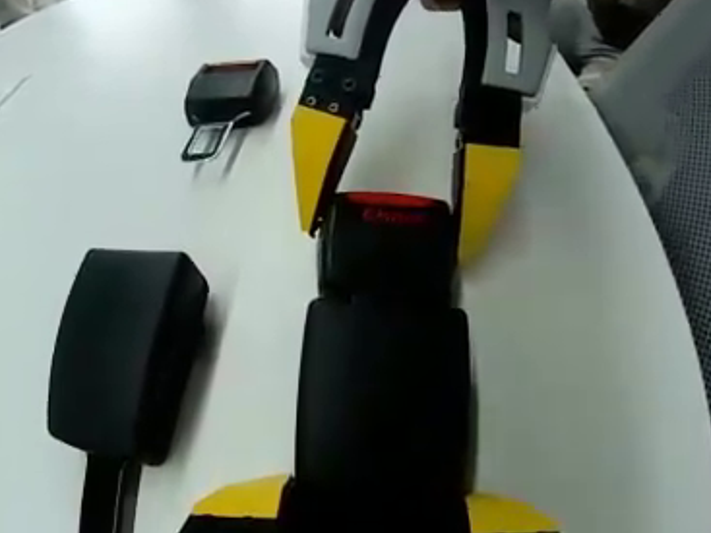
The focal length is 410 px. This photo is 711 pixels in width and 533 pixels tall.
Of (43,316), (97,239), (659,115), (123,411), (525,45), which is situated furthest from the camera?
(659,115)

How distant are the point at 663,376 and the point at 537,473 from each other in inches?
3.08

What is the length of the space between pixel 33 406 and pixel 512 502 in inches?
7.39

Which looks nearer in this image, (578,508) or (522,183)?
(578,508)

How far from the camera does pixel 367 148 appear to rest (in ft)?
0.688

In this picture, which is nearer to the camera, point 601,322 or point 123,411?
point 123,411

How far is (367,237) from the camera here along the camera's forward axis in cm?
15.1

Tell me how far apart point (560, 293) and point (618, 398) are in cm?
5.3

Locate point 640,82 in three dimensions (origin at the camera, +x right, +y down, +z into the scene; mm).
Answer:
(198, -133, 217)

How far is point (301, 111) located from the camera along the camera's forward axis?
154 mm

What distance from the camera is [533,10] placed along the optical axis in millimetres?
129

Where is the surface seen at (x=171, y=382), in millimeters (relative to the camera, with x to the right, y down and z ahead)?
(-65, 40, 130)

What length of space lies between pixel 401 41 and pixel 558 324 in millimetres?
240

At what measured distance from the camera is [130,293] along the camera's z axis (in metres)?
0.129

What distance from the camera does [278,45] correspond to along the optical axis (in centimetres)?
27.9

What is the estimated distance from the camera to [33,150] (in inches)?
8.91

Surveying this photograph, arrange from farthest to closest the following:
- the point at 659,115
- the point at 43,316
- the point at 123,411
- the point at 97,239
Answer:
the point at 659,115 → the point at 97,239 → the point at 43,316 → the point at 123,411

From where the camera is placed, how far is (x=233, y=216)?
0.607 feet

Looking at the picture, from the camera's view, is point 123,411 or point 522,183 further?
point 522,183

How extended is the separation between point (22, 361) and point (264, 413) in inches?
4.93

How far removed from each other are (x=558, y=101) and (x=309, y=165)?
0.642ft

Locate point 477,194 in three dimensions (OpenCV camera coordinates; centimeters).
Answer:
(4.6, -2.8, 15.1)

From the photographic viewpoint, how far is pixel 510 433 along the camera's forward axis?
0.132 m
